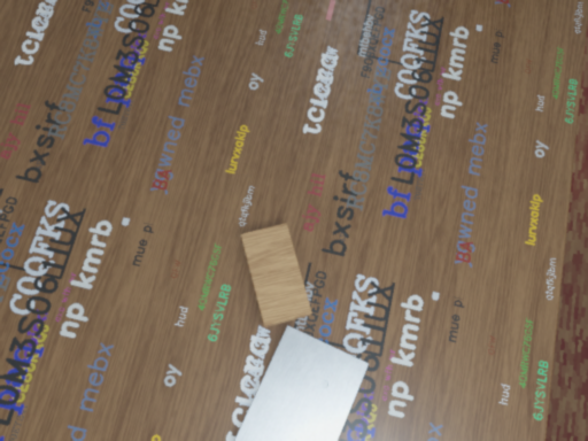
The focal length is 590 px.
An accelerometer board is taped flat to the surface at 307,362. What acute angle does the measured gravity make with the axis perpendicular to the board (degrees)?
0
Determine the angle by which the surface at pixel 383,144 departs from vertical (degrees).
90
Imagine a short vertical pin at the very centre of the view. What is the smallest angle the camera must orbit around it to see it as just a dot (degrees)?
17
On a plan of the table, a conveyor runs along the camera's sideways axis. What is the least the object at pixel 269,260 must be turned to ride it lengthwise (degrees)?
75
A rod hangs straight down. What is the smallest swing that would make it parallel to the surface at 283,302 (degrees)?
90
